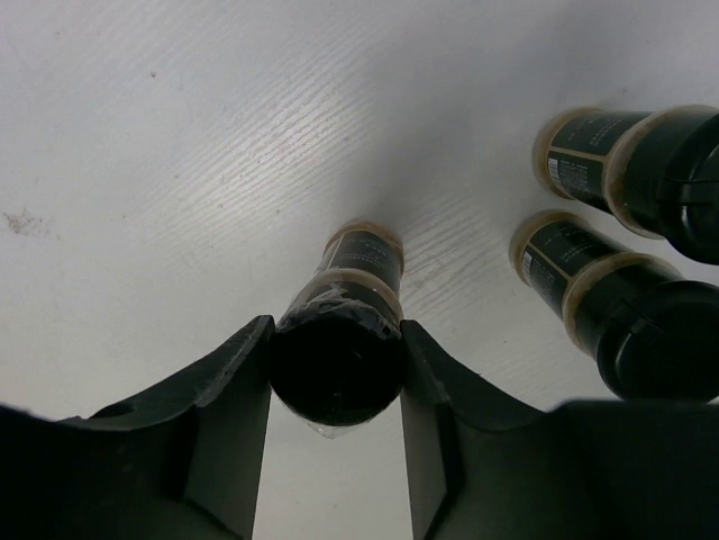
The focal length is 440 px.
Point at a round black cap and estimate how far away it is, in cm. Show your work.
Pixel: (335, 366)
Endpoints: (337, 304), (337, 425)
Size in the image = 425 − 304 = 121 px
True size ≈ 3.6 cm
Depth = focal length × true size ÷ size in the image = 440 × 3.6 ÷ 121 = 13.1 cm
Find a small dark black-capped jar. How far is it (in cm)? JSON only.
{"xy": [647, 323], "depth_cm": 11.7}
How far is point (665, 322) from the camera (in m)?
0.12
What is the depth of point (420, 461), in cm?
9.8
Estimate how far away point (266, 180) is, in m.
0.21
